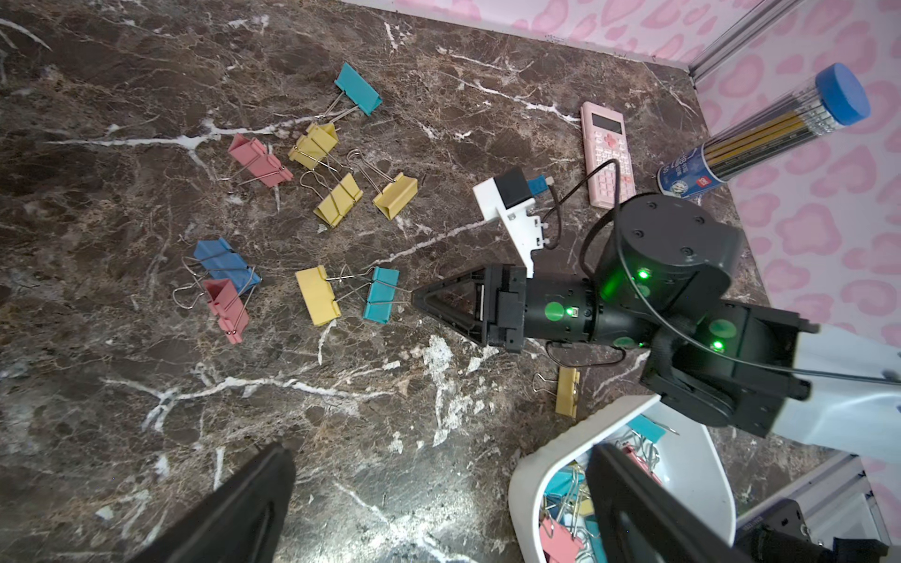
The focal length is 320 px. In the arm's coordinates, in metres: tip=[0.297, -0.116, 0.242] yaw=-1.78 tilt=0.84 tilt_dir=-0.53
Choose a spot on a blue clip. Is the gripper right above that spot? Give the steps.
Blue clip: pixel (355, 87)
Where the gripper would land: (360, 413)
Offset right in the image: about -0.034 m
Offset up in the image: about 0.332 m
Image right, in the arm's axes = (cos(yaw), sin(yaw)) = (cos(-1.78), sin(-1.78)) = (-0.208, -0.978)
Image up, in the arm's axes = (-sin(yaw), cos(yaw)) = (0.978, -0.208)
Move = offset right * image right + offset up * image up = -0.034 * (-0.208, -0.978) + 0.332 * (0.978, -0.208) = (0.332, -0.036) m
Goal = tip + move = (0.297, -0.116) + (0.332, -0.036) = (0.629, -0.152) m
Length of the move = sqrt(0.332^2 + (-0.036)^2) = 0.334 m
Lined up (within 0.02 m)? 0.334 >= 0.02, so no
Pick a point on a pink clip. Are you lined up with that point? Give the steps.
Pink clip: pixel (226, 306)
Where the gripper would land: (360, 413)
Offset right in the image: about -0.114 m
Offset up in the image: about 0.080 m
Image right, in the arm's axes = (cos(yaw), sin(yaw)) = (cos(-1.78), sin(-1.78)) = (-0.208, -0.978)
Image up, in the arm's axes = (-sin(yaw), cos(yaw)) = (0.978, -0.208)
Move = offset right * image right + offset up * image up = -0.114 * (-0.208, -0.978) + 0.080 * (0.978, -0.208) = (0.102, 0.095) m
Goal = tip + move = (0.297, -0.116) + (0.102, 0.095) = (0.399, -0.021) m
Length of the move = sqrt(0.102^2 + 0.095^2) = 0.139 m
Lined up (within 0.02 m)? 0.139 >= 0.02, so no
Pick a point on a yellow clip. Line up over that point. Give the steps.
Yellow clip: pixel (317, 292)
Where the gripper would land: (360, 413)
Offset right in the image: about -0.049 m
Offset up in the image: about 0.102 m
Image right, in the arm's axes = (cos(yaw), sin(yaw)) = (cos(-1.78), sin(-1.78)) = (-0.208, -0.978)
Image up, in the arm's axes = (-sin(yaw), cos(yaw)) = (0.978, -0.208)
Move = offset right * image right + offset up * image up = -0.049 * (-0.208, -0.978) + 0.102 * (0.978, -0.208) = (0.110, 0.027) m
Goal = tip + move = (0.297, -0.116) + (0.110, 0.027) = (0.407, -0.089) m
Length of the move = sqrt(0.110^2 + 0.027^2) = 0.113 m
Lined up before the move (within 0.02 m)? 0.113 >= 0.02, so no
